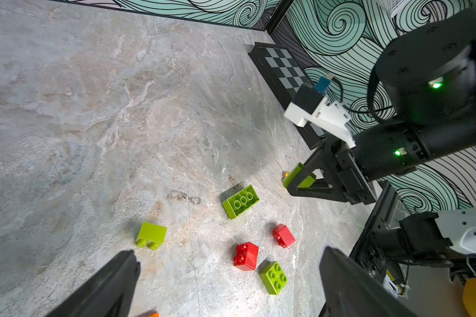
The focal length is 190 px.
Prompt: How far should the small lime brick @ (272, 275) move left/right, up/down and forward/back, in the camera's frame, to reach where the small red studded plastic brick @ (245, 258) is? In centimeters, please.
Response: Left 4.4 centimetres, up 3.6 centimetres, back 2.0 centimetres.

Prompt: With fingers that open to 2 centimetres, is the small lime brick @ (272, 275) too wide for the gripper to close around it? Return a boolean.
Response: True

